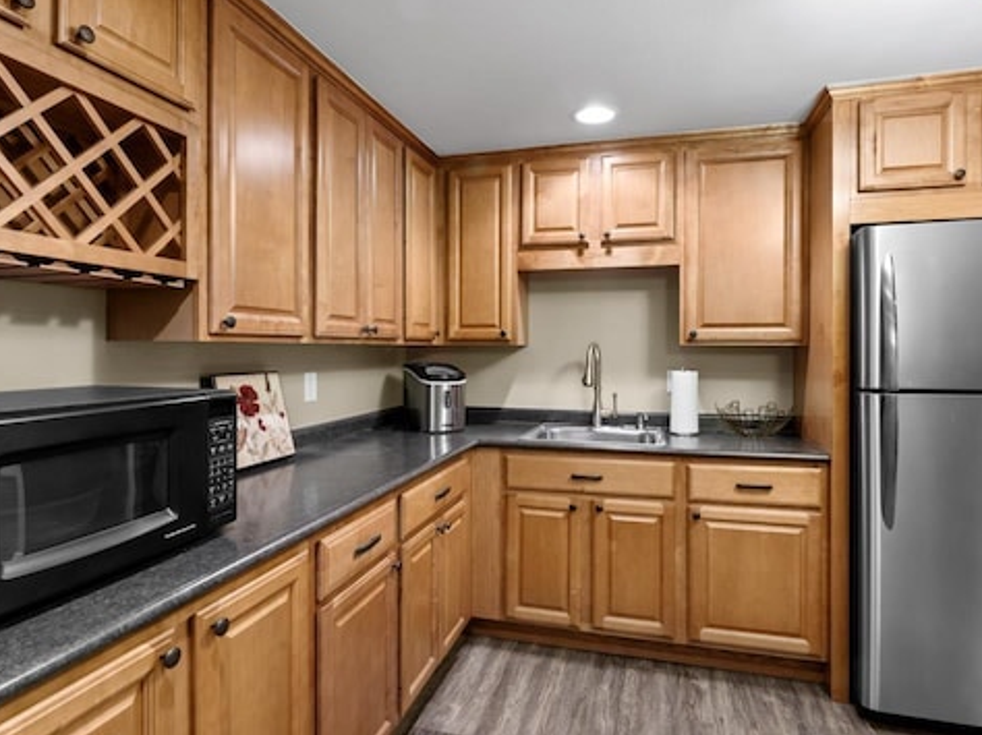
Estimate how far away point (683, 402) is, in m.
2.775
